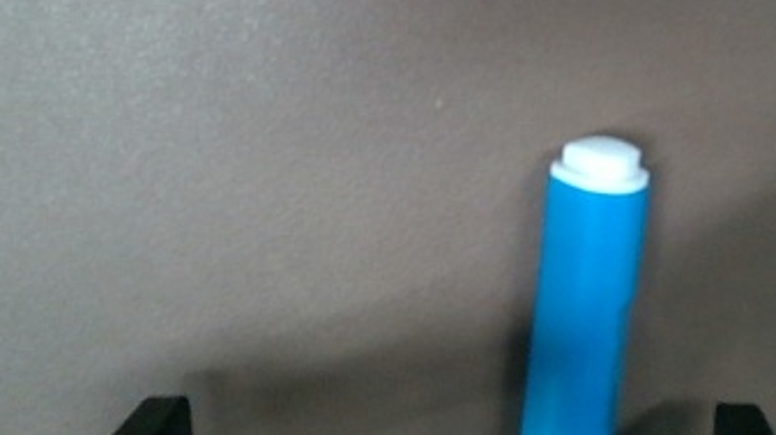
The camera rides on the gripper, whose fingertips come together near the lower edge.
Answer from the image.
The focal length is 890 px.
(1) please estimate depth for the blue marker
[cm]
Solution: 14.4
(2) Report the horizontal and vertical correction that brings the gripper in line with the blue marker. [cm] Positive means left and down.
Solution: [-2.1, -1.3]
